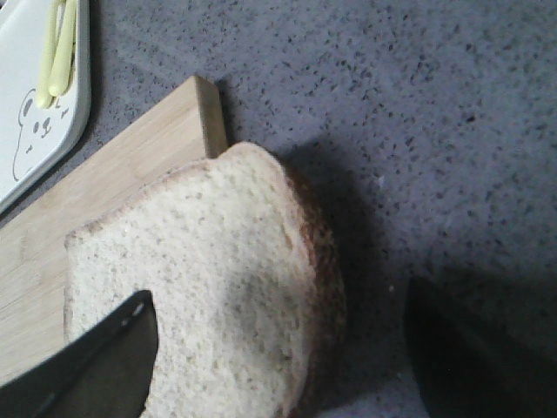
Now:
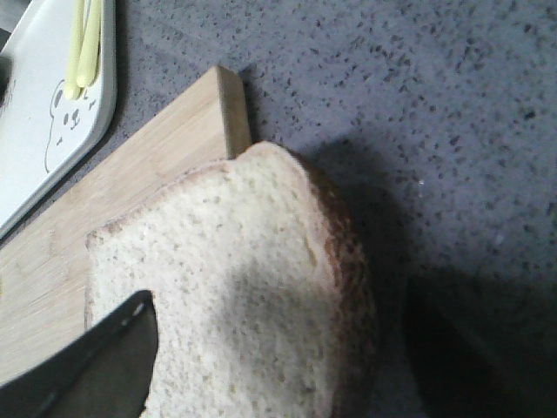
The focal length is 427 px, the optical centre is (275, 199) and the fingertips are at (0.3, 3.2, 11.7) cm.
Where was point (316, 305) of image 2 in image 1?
[293, 282]
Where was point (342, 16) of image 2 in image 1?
[311, 34]
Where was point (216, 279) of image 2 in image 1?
[199, 267]
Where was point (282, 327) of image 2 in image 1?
[262, 305]
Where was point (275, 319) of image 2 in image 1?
[255, 298]
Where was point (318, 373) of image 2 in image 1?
[295, 341]
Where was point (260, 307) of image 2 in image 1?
[241, 289]
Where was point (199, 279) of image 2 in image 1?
[182, 269]
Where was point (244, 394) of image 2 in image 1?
[226, 369]
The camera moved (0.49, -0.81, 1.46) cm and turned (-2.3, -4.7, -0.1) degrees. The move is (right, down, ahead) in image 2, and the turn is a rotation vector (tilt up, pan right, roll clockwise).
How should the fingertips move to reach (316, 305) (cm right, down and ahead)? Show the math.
In image 1: (293, 282)
Lens distortion: small
Corrected for the turn = (293, 282) rotated by (2.3, 4.7, 0.1) degrees = (328, 265)
Parallax in y = 265 - 305 = -40 px
Pixels from centre = 265 - 199 = 66 px
Depth = (focal length × move down - pixels from centre × move ahead) / parallax = (427 × (-0.81) - 66 × 1.46) / (-40) = (-345.87 - 96.36) / (-40) = -442.23 / (-40) = 11.1 cm
Right of the camera = (x - centre x) × depth / focal length = (316 - 275) × 11.1 / 427 = 1.1 cm
Down from the camera = (y - centre y) × depth / focal length = (305 - 199) × 11.1 / 427 = 2.8 cm
From the fingertips = (right, down, depth) - fingertips = (1.1, 2.8, 11.1) - (0.3, 3.2, 11.7) = (0.8, -0.4, -0.6) cm
Would the fingertips close on that exact spot? yes
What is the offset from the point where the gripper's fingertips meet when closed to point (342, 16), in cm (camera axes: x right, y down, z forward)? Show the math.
In image 1: (311, 34)
Lens distortion: small
Corrected for the turn = (311, 34) rotated by (2.3, 4.7, 0.1) degrees = (348, 12)
Parallax in x = 348 - 342 = 6 px, too small to triangulate
Depth ≈ 17.6 cm
Right of the camera ≈ 2.7 cm
Down from the camera ≈ -7.4 cm
From the fingertips = (right, down, depth) - fingertips = (2.7, -7.4, 17.6) - (0.3, 3.2, 11.7) = (2.4, -10.6, 5.9) cm
Would the fingertips close on that exact spot? no
